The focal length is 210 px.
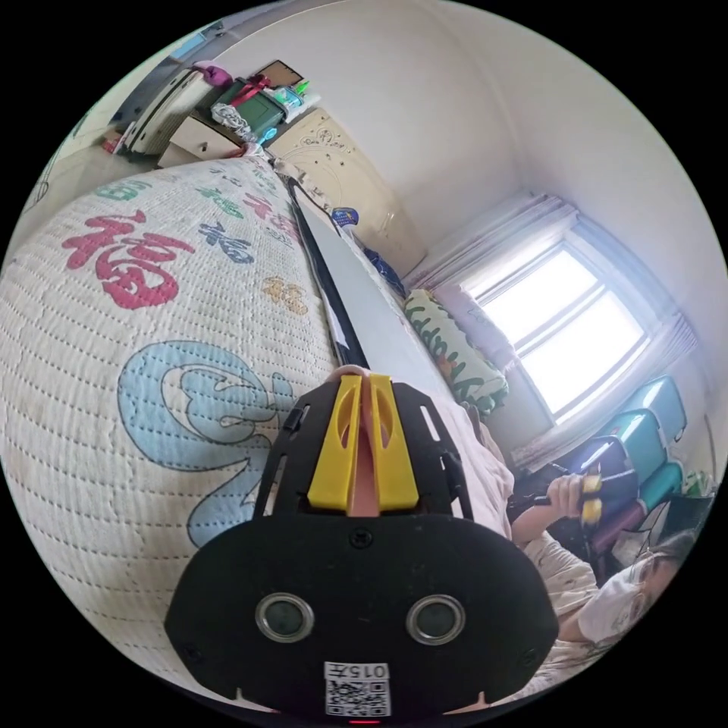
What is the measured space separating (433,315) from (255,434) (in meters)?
1.816

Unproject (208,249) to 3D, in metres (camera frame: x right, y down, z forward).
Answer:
(-0.216, -0.164, 0.210)

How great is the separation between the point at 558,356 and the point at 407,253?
2389mm

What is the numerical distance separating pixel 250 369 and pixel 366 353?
0.820 feet

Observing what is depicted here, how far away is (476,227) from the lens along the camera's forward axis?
234.8cm

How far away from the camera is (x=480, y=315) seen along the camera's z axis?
5.560 feet

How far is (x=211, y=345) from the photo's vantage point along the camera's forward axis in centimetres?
15.9

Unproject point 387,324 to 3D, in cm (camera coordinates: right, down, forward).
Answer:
(6.7, -16.7, 74.5)

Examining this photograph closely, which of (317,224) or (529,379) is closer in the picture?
(317,224)

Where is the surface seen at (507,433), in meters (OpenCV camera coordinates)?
(1.377, 0.609, 1.797)

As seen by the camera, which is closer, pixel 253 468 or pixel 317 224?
pixel 253 468

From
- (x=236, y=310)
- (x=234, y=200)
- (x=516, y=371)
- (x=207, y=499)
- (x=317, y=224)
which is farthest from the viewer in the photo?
(x=516, y=371)

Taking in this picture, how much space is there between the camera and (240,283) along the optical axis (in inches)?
9.18

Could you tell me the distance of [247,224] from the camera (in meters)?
0.341

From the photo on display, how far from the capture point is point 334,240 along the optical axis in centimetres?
103.1

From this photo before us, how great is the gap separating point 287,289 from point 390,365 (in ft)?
0.910

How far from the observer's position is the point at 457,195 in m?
2.137

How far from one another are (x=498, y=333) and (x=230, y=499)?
1.900 metres

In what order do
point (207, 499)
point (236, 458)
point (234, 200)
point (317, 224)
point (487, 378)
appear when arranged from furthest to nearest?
point (487, 378) → point (317, 224) → point (234, 200) → point (236, 458) → point (207, 499)

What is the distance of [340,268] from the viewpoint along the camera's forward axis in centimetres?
67.1

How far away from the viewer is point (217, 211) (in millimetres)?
270

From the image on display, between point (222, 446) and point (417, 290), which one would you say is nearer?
point (222, 446)

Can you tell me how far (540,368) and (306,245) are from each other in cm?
247.9
